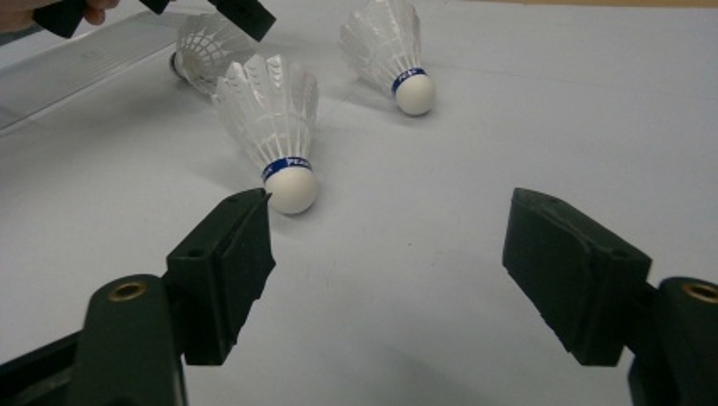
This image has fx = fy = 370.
Q: depth from camera for the spot at pixel (x=153, y=27)
(A) 9.0 in
(B) 34.7 in
(C) 17.7 in
A: (C) 17.7 in
Q: depth from camera for the spot at pixel (x=679, y=27)
(A) 11.8 in
(B) 21.0 in
A: (A) 11.8 in
Q: Which is at less depth: the spot at pixel (x=342, y=109) or the spot at pixel (x=573, y=151)?
(A) the spot at pixel (x=342, y=109)
(B) the spot at pixel (x=573, y=151)
A: (B) the spot at pixel (x=573, y=151)
Q: Give the depth of the spot at pixel (x=85, y=134) relative to the camera.
(A) 29.4 in
(B) 11.0 in
(C) 18.0 in
A: (B) 11.0 in
Q: Please compute the straight-line distance between the spot at pixel (x=679, y=27) and the spot at pixel (x=342, y=109).
(A) 22.4 in
(B) 88.0 in
(C) 44.4 in
(D) 11.3 in
A: (D) 11.3 in
Q: Depth reading at the spot at pixel (x=46, y=323)?
(A) 6.3 in
(B) 3.8 in
(C) 2.2 in
A: (A) 6.3 in
Q: Please report the distance between the lens and the spot at pixel (x=668, y=300).
(A) 1.3 in
(B) 4.6 in
(C) 2.4 in
A: (C) 2.4 in
